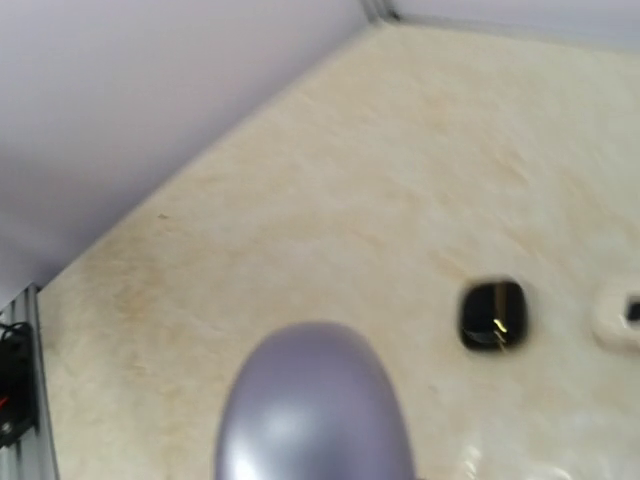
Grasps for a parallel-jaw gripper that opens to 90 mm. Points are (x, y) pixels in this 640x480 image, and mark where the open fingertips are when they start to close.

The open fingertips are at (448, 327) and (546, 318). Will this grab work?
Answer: Yes

